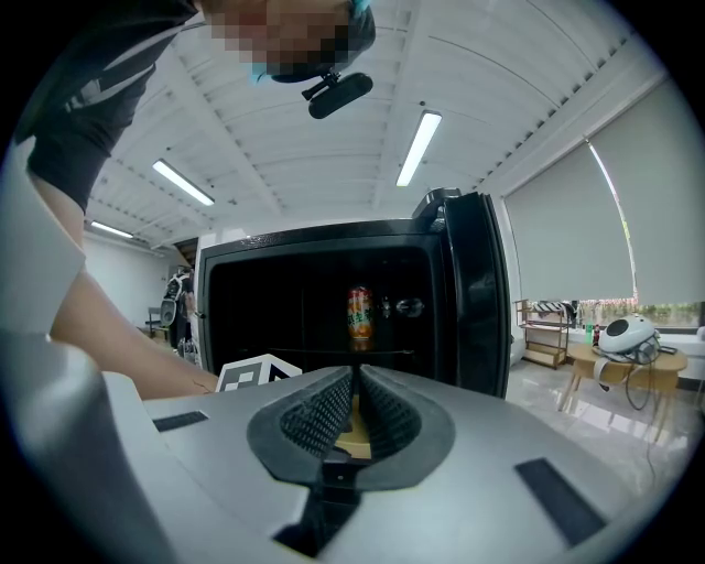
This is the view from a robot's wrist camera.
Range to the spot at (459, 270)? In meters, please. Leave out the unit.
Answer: 0.15
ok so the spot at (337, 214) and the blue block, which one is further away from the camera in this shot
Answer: Not in view
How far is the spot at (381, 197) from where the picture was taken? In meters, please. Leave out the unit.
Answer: 3.59
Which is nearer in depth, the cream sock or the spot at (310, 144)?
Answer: Cream sock not visible
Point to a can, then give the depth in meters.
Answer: (360, 318), 0.35 metres
